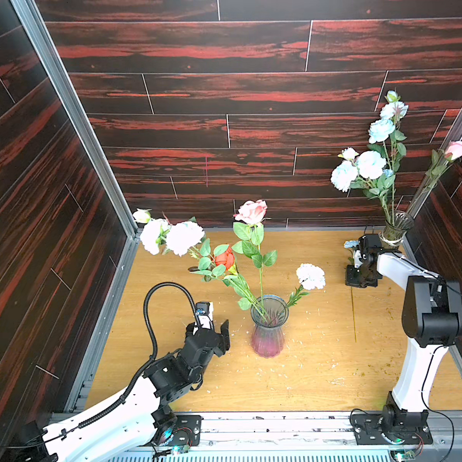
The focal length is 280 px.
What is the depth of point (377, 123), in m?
0.846
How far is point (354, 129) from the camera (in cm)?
89.5
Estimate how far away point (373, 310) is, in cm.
98.1
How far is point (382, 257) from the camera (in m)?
0.734
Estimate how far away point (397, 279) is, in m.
0.666
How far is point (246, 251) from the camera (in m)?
0.719
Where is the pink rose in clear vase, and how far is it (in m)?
(453, 149), 0.864 m
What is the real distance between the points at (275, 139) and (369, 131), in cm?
28.8
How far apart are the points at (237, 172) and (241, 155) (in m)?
0.066
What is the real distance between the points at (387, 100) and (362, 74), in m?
0.103
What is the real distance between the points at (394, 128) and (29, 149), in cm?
97.5
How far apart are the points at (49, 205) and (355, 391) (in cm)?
100.1
